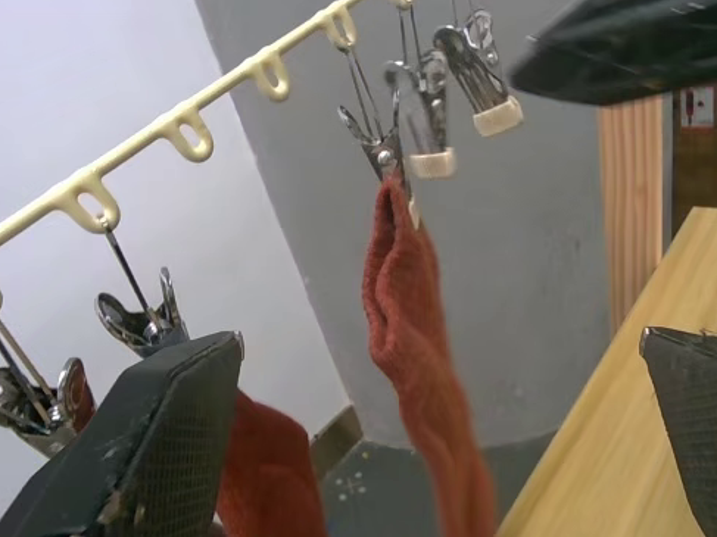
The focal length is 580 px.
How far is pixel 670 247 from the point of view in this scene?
1.636 feet

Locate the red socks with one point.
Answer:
(429, 387)

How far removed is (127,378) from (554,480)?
0.305 m

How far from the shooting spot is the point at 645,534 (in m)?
0.277

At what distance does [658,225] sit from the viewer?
0.474 meters

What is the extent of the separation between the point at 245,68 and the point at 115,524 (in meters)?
0.147

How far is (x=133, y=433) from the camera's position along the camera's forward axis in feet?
0.217

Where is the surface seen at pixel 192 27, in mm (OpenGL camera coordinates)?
(-248, 359, -900)

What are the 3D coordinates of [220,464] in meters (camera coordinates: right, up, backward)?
(-0.021, -0.030, -0.090)

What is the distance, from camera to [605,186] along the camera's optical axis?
1.548 ft

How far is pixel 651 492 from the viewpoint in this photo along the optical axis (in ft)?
0.975

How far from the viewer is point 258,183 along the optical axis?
1006 millimetres

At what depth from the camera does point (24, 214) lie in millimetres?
152
